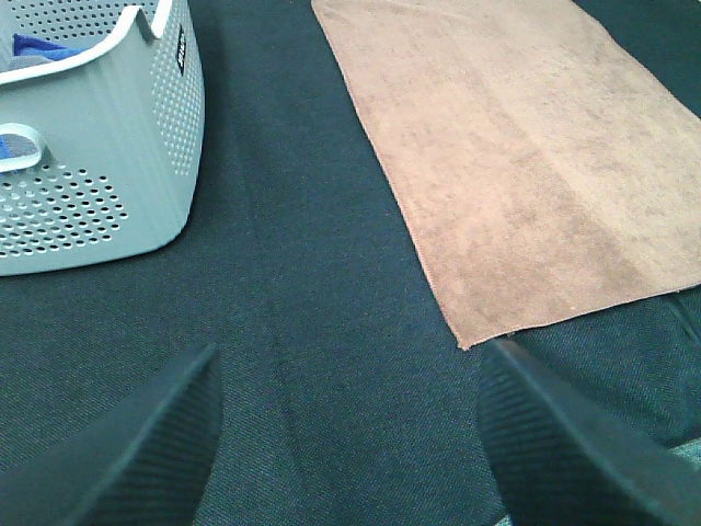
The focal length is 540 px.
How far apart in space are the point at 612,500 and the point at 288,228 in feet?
1.36

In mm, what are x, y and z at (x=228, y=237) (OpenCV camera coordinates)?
(-104, -1, 467)

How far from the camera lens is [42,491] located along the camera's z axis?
0.07m

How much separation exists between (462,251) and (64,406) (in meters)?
0.32

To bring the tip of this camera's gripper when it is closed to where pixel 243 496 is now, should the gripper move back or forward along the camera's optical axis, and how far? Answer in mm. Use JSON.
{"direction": "forward", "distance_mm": 208}

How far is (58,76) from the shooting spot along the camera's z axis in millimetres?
313

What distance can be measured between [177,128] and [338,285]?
0.19 meters

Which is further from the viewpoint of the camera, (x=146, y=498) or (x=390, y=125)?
(x=390, y=125)

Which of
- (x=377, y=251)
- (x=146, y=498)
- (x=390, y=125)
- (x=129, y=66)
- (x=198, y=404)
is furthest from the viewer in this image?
(x=390, y=125)

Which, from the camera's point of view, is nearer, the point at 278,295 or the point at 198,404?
the point at 198,404

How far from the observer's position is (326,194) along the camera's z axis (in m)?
0.50

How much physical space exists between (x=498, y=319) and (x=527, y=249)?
76 mm

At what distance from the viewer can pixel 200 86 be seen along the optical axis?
0.56 m

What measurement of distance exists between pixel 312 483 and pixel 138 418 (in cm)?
27.6

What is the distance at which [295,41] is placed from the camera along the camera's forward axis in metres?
0.67

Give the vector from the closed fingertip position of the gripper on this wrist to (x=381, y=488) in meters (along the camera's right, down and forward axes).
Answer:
(0.020, 0.119, 0.209)

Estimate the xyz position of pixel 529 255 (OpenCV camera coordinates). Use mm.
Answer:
(148, 14, 444)

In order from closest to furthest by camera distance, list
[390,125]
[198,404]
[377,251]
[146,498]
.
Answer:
[146,498] < [198,404] < [377,251] < [390,125]

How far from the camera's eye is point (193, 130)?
496 millimetres

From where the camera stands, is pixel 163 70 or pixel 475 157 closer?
pixel 163 70

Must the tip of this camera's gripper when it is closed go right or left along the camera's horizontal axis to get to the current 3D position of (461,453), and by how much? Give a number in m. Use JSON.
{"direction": "right", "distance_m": 0.071}

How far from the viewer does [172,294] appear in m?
0.43

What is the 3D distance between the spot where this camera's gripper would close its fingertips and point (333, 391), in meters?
0.26

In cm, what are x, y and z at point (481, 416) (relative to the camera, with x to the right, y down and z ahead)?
(2.9, 3.9, 11.9)

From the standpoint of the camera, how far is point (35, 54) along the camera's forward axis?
0.59 metres

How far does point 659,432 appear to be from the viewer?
1.135 ft

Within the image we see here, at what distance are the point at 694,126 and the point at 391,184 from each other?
1.025ft
